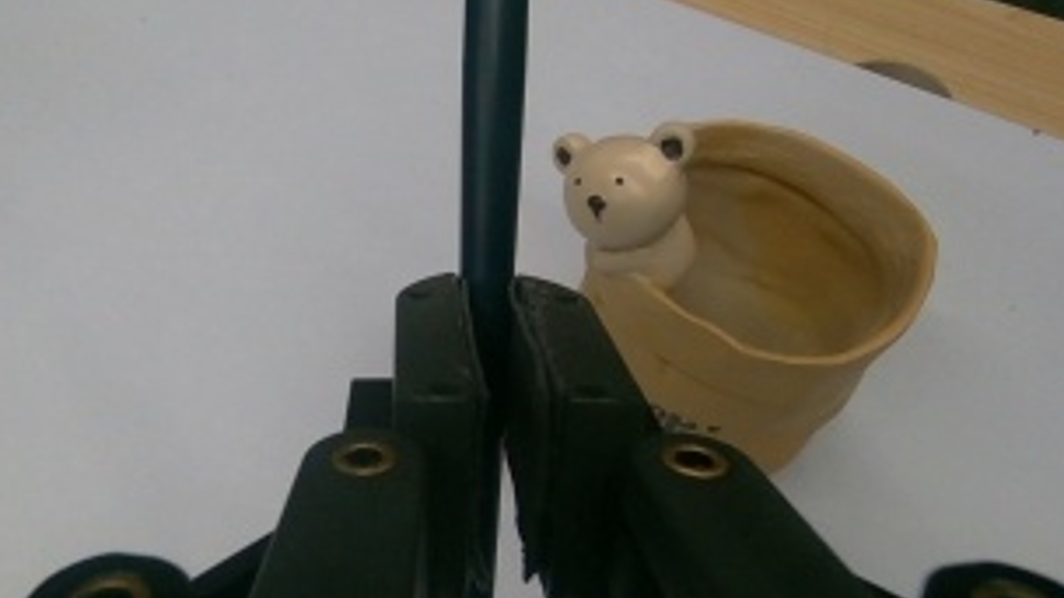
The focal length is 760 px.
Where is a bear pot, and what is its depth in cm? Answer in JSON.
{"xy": [761, 292], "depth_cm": 23.7}
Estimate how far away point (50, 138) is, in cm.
34.9
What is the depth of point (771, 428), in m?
0.19
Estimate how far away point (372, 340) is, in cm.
27.2
